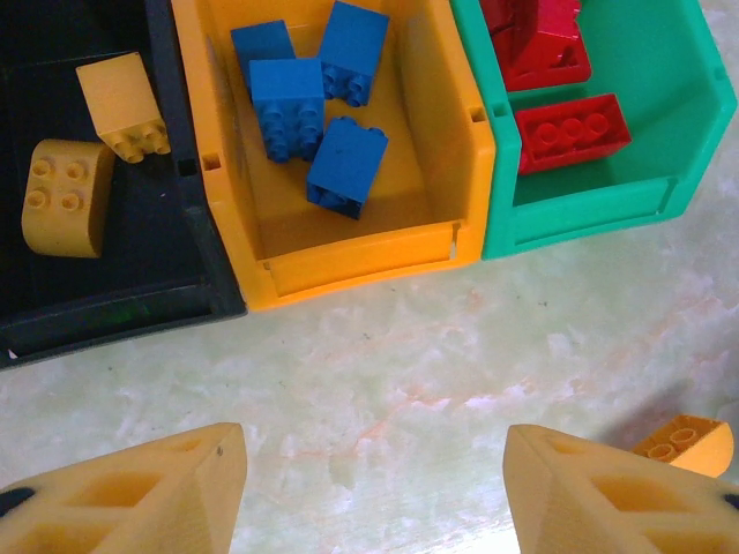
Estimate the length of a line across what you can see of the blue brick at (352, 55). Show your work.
Physical size ≈ 3.1 cm
Opposite edges: (321, 47), (378, 62)
Size in pixels = √((378 − 321)² + (62 − 47)²) = 59 px
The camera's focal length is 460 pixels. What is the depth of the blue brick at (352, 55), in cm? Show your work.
Depth = focal length × physical size / size in pixels = 460 × 3.1 / 59 = 24.2 cm
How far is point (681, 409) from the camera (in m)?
0.27
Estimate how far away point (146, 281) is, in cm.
24.4
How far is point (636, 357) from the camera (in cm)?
26.8
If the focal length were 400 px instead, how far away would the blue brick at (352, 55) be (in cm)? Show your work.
Depth = focal length × physical size / size in pixels = 400 × 3.1 / 59 = 21.0 cm
